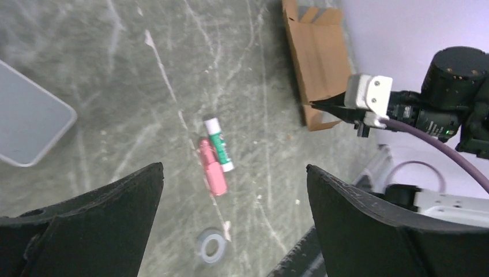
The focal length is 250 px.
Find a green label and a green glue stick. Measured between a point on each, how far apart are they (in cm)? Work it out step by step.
Green label: pixel (218, 141), depth ~ 36.6 cm
Green glue stick: pixel (213, 127), depth ~ 36.3 cm
Gap across the image ~ 2.1 cm
Depth gap = 36.6 - 36.3 = 0.3 cm
Straight-line distance = sqrt(gap across the image**2 + depth gap**2) = sqrt(2.1**2 + 0.3**2) = 2.1 cm
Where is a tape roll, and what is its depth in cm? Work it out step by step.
Position in the image: (211, 235)
Opposite edges: (197, 253), (224, 238)
Size in pixels = sqrt((224 - 197)**2 + (253 - 238)**2) = 31 px
Physical size ~ 4.5 cm
Depth = focal length * physical size / size in pixels = 250 * 4.5 / 31 = 36.3 cm
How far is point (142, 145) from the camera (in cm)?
31.3
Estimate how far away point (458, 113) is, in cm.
31.6
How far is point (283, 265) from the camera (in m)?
0.459
